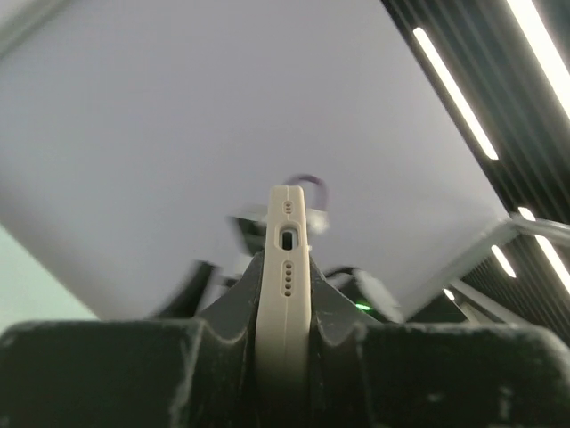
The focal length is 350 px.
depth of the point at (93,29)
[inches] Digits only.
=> 29.0
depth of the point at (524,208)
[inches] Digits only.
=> 122.9
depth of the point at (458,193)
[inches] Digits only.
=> 35.4
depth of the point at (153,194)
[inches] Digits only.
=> 32.0
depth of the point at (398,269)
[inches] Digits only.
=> 36.1
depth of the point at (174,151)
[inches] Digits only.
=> 31.5
